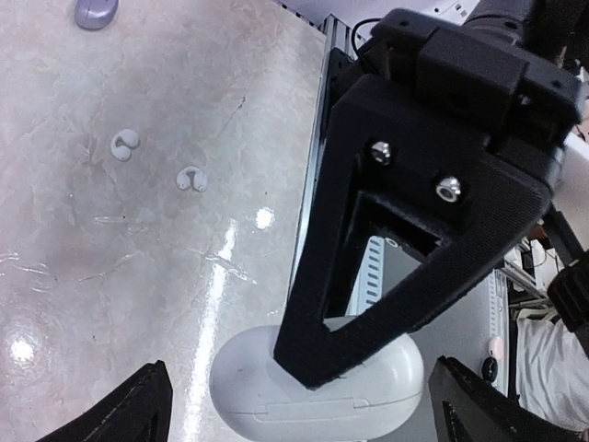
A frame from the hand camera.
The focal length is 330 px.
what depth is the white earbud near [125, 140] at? 25.0 centimetres.
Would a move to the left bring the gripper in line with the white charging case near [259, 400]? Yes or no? Yes.
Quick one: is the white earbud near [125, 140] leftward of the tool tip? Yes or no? Yes.
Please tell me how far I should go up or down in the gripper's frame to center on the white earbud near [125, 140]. Up by 4.0 centimetres.
